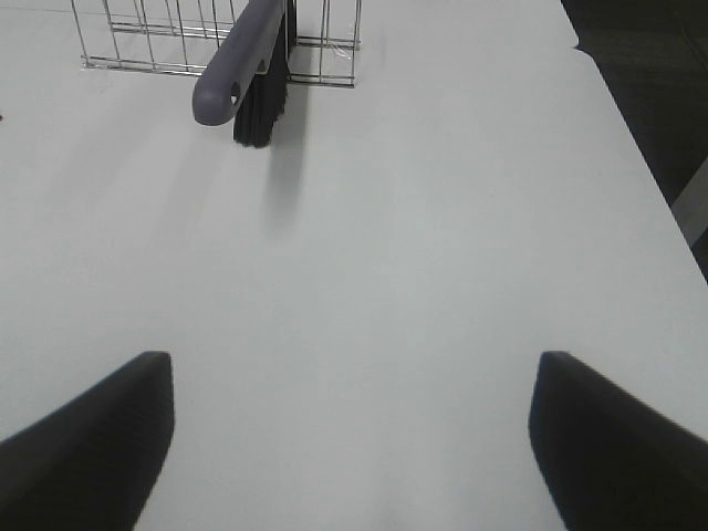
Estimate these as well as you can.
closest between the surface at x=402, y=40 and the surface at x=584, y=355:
the surface at x=584, y=355
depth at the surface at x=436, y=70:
654 millimeters
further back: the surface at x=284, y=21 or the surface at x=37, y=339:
the surface at x=284, y=21
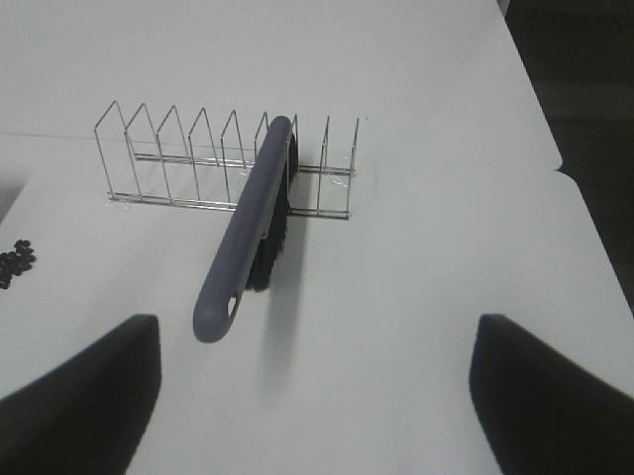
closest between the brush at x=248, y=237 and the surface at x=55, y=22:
the brush at x=248, y=237
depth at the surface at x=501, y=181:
654 millimeters
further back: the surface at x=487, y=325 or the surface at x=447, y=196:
the surface at x=447, y=196
